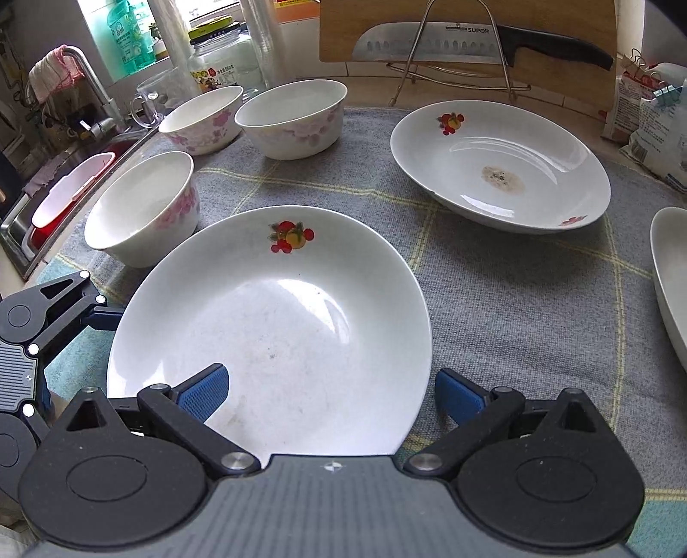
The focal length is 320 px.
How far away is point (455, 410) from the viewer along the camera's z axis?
0.110 metres

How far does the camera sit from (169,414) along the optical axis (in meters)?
0.070

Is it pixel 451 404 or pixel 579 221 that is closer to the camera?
pixel 451 404

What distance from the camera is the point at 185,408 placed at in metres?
0.094

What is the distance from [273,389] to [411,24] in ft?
1.190

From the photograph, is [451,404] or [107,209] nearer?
[451,404]

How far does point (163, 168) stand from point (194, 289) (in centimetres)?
13.2

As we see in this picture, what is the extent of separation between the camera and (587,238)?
175mm

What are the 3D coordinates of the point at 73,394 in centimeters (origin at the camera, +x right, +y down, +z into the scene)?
(-19.9, 7.7, 17.6)

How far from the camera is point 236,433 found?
0.147 metres

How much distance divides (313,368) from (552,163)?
25.6 centimetres

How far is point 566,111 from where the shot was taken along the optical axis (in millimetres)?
283

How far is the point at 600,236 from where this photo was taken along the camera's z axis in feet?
0.568

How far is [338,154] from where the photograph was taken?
0.271 metres

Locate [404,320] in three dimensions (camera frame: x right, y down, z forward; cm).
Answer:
(3.3, 1.2, 14.4)

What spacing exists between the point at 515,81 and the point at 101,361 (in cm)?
46.1

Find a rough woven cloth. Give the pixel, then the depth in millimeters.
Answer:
(515, 300), 163 millimeters

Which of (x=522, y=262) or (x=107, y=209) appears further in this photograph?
(x=107, y=209)
